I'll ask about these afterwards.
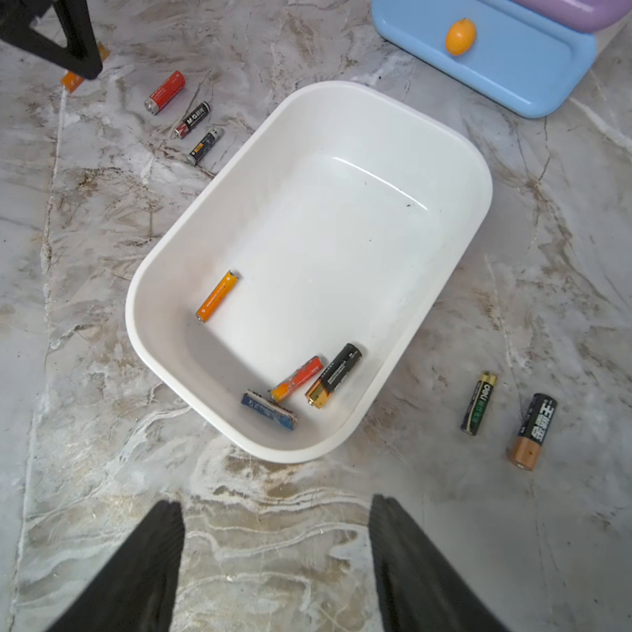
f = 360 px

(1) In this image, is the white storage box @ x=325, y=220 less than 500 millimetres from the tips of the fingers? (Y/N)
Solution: Y
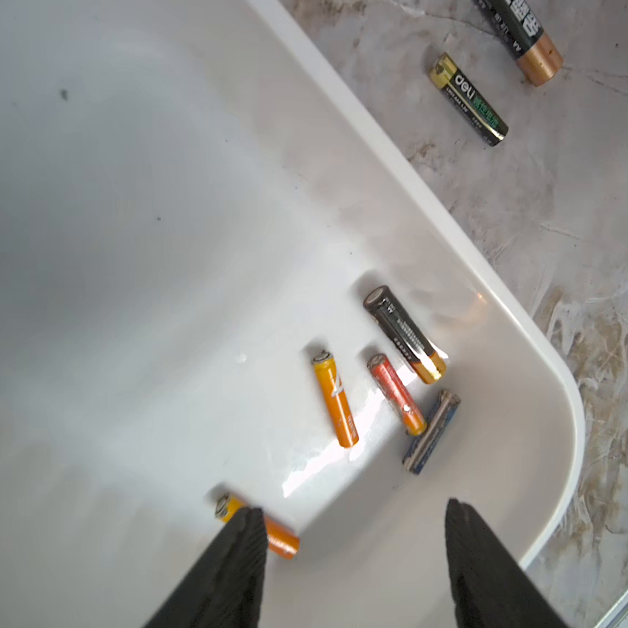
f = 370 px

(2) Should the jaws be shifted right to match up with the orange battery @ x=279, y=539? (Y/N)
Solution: N
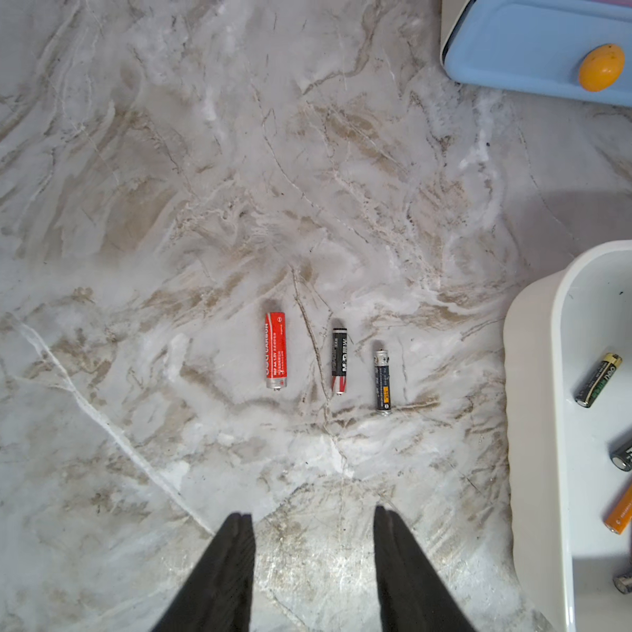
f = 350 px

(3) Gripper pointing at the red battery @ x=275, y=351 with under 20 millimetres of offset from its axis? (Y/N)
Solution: N
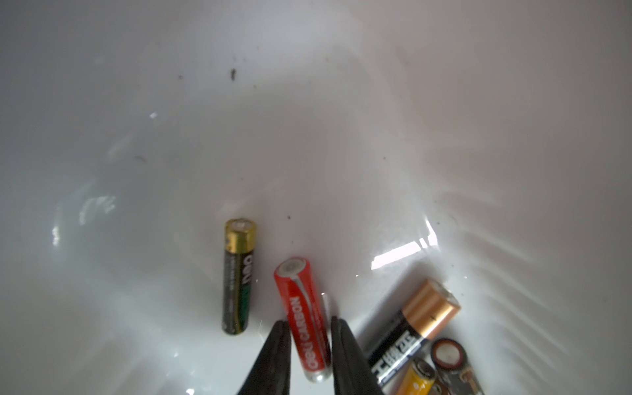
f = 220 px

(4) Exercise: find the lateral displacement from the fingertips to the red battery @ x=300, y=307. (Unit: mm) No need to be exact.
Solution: 4 left
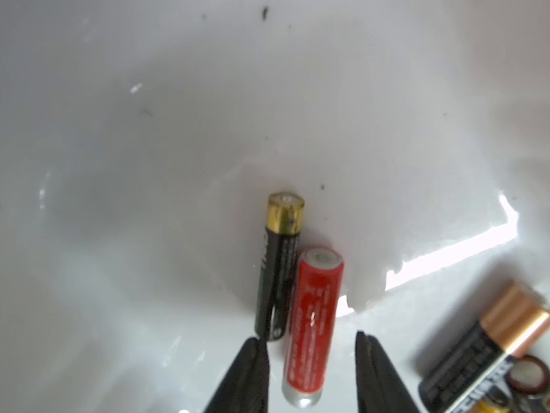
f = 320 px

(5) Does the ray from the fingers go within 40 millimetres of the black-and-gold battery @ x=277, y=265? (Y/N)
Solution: Y
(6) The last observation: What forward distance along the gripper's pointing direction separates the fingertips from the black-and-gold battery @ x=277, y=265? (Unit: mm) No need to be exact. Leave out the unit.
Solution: 12
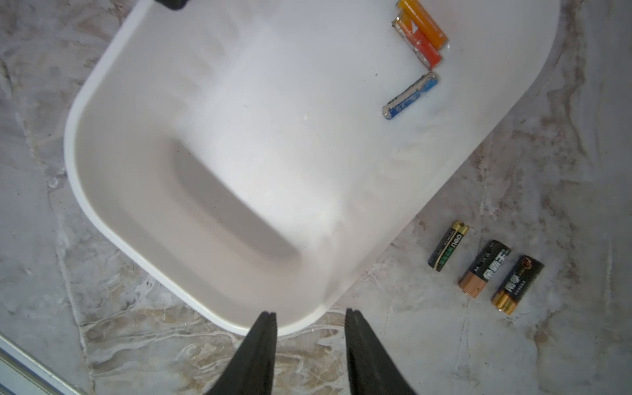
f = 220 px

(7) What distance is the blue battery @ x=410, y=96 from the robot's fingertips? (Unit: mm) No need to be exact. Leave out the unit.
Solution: 161
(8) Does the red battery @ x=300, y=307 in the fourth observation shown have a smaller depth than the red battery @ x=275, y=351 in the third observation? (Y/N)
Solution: Y
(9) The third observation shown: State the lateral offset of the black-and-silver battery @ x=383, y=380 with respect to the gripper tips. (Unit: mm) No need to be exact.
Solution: 47 right
